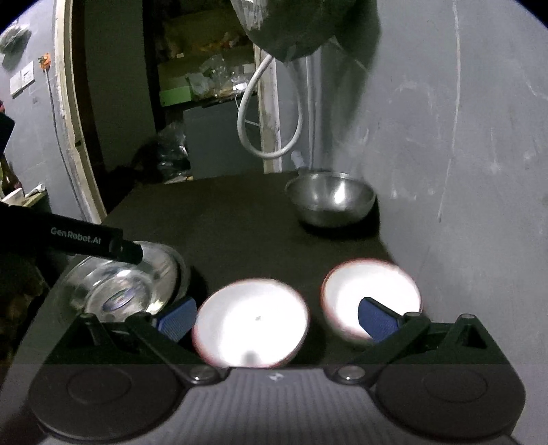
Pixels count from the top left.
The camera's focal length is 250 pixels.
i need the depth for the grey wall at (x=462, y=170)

15.9cm

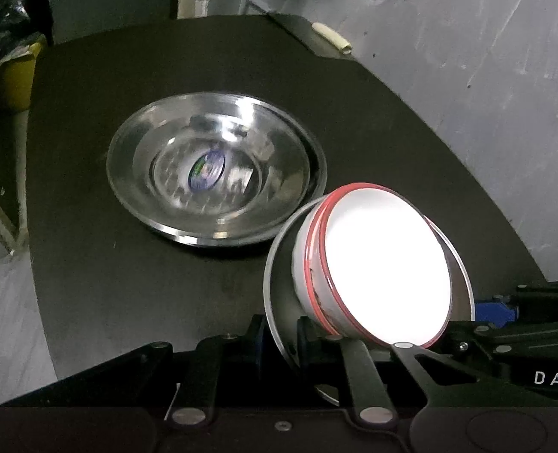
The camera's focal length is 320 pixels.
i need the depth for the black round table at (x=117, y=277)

20.1cm

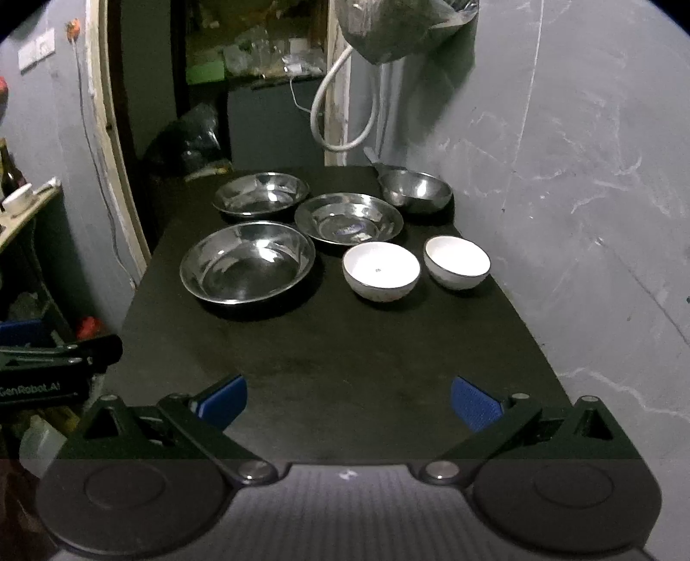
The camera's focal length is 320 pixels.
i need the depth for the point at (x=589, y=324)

25.3cm

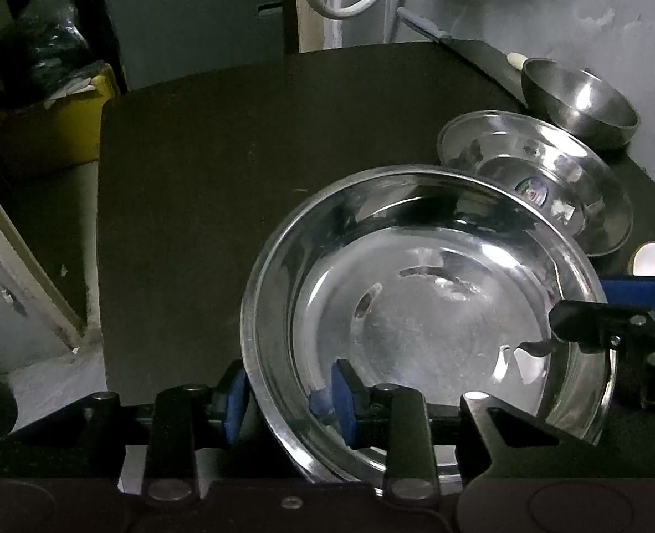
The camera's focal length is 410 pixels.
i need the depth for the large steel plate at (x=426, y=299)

19.5cm

